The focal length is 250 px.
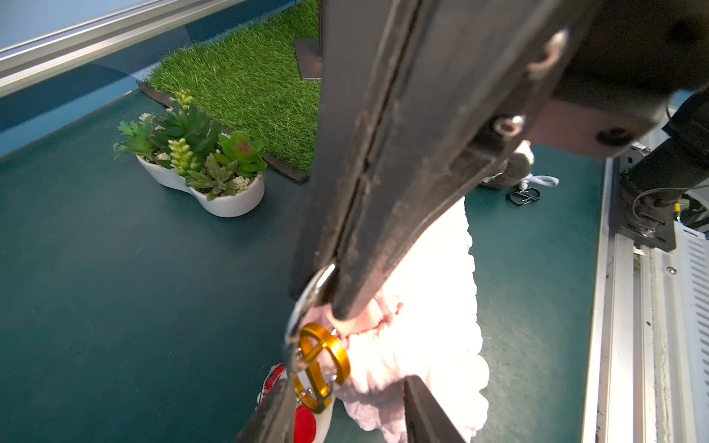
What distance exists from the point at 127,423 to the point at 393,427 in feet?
0.713

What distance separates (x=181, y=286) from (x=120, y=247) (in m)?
0.085

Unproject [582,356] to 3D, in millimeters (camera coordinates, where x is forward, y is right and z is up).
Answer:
(244, 229, -110)

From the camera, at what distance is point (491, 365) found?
0.233 metres

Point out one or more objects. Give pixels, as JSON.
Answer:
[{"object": "gold carabiner clip", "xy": [322, 364]}, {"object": "silver metal ring", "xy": [314, 284]}]

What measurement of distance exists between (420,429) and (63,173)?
0.455m

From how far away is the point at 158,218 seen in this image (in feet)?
0.921

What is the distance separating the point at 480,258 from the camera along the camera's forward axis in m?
0.287

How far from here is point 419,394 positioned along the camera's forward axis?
0.079 meters

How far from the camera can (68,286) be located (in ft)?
0.784

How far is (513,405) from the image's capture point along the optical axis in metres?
0.218

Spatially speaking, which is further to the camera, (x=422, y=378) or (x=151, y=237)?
(x=151, y=237)

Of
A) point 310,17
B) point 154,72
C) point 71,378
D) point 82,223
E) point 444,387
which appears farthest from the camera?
point 310,17

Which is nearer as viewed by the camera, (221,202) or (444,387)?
(444,387)

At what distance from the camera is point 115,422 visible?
19.2 cm

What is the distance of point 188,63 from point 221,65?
1.98 inches

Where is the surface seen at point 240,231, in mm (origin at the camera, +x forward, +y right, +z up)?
(280, -124, 6)

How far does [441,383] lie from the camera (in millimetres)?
116
